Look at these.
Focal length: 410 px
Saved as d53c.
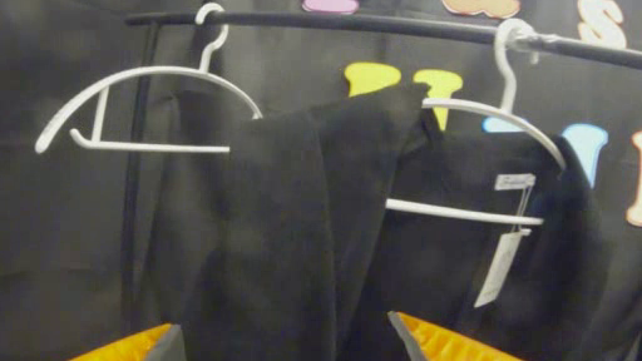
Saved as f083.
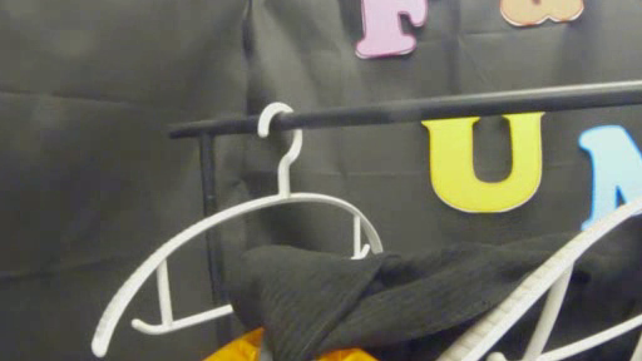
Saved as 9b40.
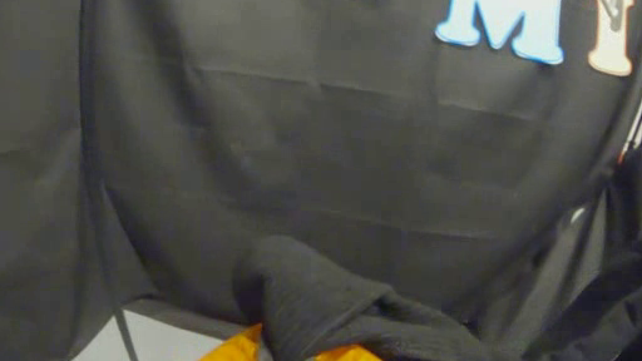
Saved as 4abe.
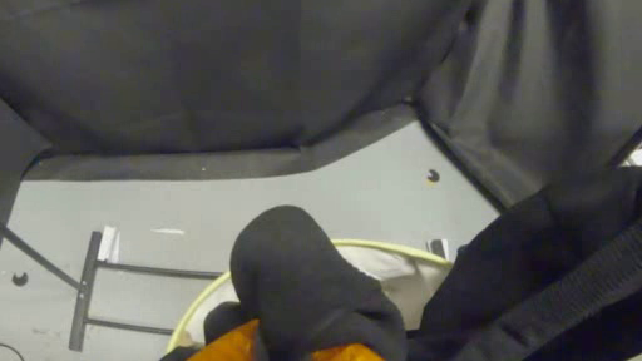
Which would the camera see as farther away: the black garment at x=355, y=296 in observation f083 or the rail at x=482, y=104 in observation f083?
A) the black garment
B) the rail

B)

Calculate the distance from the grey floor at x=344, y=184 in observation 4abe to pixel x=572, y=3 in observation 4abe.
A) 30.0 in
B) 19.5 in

A)

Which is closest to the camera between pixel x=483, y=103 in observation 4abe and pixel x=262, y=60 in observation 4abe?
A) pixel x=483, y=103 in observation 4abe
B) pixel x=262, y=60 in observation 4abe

B)

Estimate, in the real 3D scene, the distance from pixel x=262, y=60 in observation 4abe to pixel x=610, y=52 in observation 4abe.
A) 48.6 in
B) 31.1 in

B)

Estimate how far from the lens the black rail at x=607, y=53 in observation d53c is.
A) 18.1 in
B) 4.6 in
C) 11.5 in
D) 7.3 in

C)

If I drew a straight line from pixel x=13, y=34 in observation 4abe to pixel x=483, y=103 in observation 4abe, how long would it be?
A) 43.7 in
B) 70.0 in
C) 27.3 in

A)

